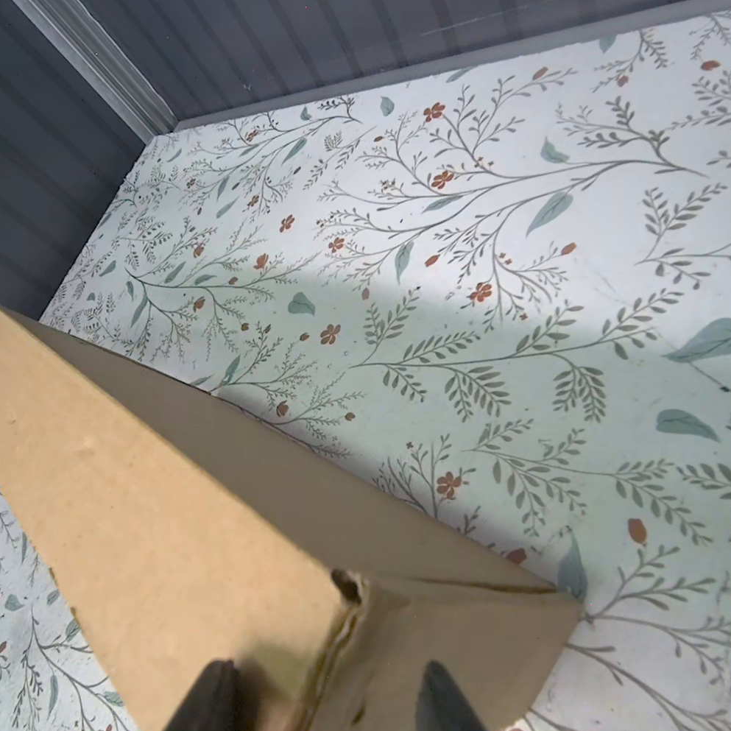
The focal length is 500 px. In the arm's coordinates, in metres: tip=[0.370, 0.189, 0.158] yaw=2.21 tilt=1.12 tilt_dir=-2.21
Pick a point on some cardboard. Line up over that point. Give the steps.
Cardboard: at (217, 548)
Where the gripper would land: (320, 688)
Error right in the picture ≈ -0.020 m
Error up in the picture ≈ 0.026 m
Picture right, in the arm's axes = (cos(yaw), sin(yaw)) = (cos(2.21), sin(2.21)) = (-0.597, 0.803)
Picture up, in the arm's axes = (-sin(yaw), cos(yaw)) = (-0.803, -0.597)
Move = error right · picture right + error up · picture up = -0.020 · (-0.597, 0.803) + 0.026 · (-0.803, -0.597) = (-0.009, -0.032) m
Goal = tip + move = (0.370, 0.189) + (-0.009, -0.032) = (0.361, 0.157) m
Length of the move = √((-0.009)² + (-0.032)²) = 0.033 m
Already lined up (within 0.02 m)? 0.033 ≥ 0.02, so no
